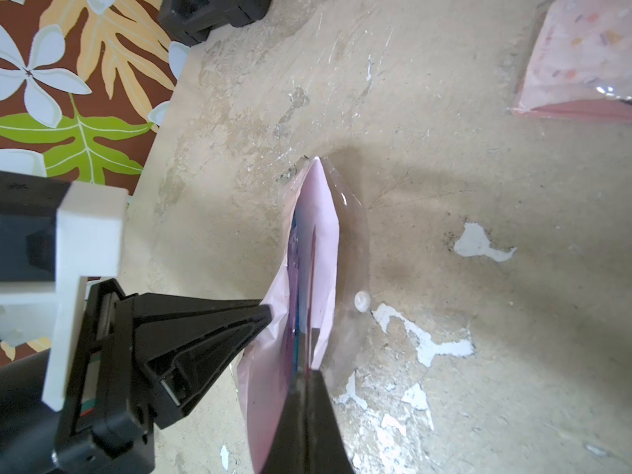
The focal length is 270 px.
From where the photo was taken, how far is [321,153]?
0.256 meters

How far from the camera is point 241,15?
36.5 cm

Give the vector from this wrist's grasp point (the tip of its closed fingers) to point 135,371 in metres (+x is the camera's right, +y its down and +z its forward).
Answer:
(-0.084, 0.011, 0.029)

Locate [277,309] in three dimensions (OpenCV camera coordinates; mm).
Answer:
(-28, 47, 185)

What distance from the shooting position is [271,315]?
0.185m

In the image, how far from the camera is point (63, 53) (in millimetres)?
413

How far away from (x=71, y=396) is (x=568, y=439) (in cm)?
23.2

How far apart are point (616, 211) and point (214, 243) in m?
0.331

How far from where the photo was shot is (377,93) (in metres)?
0.236

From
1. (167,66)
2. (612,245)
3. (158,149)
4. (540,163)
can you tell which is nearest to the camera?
(612,245)

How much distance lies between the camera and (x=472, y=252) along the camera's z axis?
0.562ft

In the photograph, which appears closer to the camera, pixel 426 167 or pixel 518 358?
pixel 518 358

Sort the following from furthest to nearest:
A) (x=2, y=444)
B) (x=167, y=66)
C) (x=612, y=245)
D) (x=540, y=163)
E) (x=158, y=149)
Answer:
1. (x=167, y=66)
2. (x=158, y=149)
3. (x=540, y=163)
4. (x=612, y=245)
5. (x=2, y=444)

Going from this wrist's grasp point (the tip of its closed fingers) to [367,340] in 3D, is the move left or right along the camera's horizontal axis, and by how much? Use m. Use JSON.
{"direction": "right", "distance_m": 0.041}

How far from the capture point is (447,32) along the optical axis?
21.3cm

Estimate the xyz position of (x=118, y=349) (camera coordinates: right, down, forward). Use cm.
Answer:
(-10.0, 5.3, 12.9)

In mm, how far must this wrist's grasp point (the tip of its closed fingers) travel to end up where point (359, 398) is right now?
115

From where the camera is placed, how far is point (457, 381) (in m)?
0.161

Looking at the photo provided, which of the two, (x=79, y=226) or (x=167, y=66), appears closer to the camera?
(x=79, y=226)

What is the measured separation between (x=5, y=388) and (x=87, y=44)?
1.769ft

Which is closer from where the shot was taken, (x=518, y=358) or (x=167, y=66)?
(x=518, y=358)

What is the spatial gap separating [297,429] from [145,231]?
0.475m

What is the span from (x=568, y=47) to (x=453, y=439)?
218mm

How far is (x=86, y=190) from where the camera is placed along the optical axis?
10.1 cm

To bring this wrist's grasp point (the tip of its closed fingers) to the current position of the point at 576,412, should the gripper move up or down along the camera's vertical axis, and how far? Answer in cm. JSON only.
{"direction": "down", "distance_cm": 2.8}

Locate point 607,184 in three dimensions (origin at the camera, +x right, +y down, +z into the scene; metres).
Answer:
(0.150, -0.025, 0.145)

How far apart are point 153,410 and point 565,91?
278 mm
